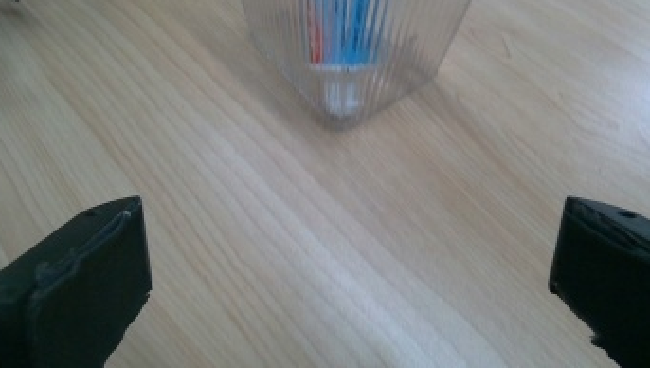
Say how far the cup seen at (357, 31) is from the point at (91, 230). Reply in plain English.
The cup seen at (357, 31) and the point at (91, 230) sit about 5.7 inches from each other.
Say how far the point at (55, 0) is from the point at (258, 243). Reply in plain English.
The point at (55, 0) and the point at (258, 243) sit about 9.2 inches from each other.
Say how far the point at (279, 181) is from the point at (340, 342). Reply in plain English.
The point at (279, 181) and the point at (340, 342) sit about 3.4 inches from each other.
